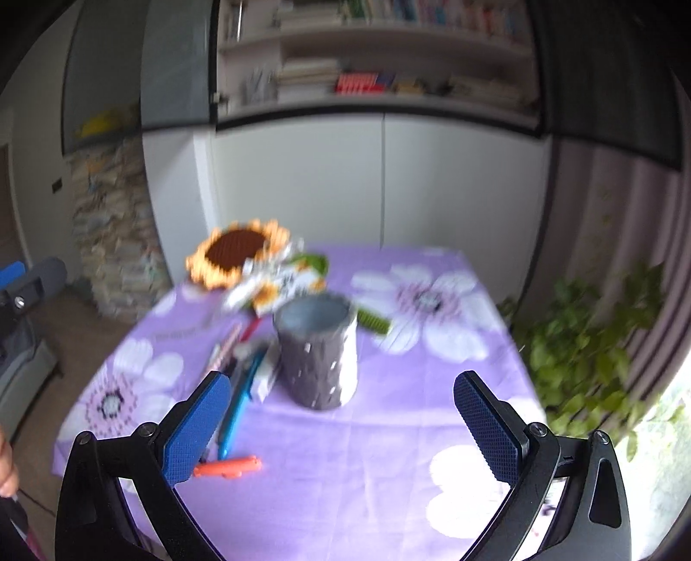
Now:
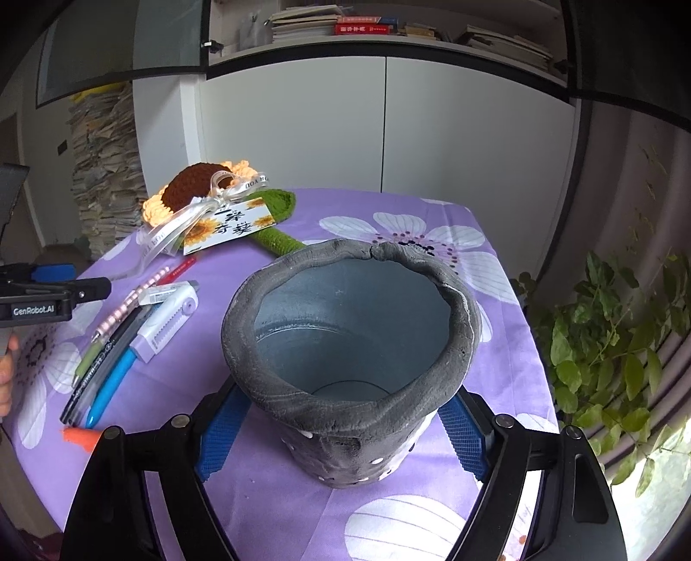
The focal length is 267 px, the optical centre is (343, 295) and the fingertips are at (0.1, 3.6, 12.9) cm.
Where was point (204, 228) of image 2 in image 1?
[268, 290]
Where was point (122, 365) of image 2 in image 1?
[241, 407]
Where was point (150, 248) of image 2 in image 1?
[223, 309]
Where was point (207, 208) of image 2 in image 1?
[269, 274]
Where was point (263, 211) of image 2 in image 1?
[313, 275]
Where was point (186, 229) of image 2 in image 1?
[254, 293]
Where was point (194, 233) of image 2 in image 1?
[260, 295]
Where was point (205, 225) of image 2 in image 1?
[268, 288]
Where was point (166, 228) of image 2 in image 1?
[236, 292]
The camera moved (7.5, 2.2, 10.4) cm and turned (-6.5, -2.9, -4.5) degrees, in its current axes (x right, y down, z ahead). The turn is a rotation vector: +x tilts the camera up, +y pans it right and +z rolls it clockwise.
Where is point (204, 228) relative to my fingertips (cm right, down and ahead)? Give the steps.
Same point in image 1: (268, 290)
Lens distortion: too large to triangulate
Depth ~ 28.0 cm
Right of the camera ~ -16.4 cm
Down from the camera ~ -8.0 cm
Offset = (right, down, depth) - fingertips = (-16.4, -8.0, 28.0) - (0.1, 3.6, 12.9) = (-16.5, -11.6, 15.1) cm
Between the fingers? no
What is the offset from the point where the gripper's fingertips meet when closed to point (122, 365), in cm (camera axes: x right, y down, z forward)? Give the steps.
Same point in image 1: (241, 407)
Lens distortion: too large to triangulate
Depth ~ 14.8 cm
Right of the camera ~ -17.1 cm
Down from the camera ~ 5.4 cm
Offset = (right, down, depth) - fingertips = (-17.1, 5.4, 14.8) - (0.1, 3.6, 12.9) = (-17.2, 1.8, 1.9) cm
Between the fingers? no
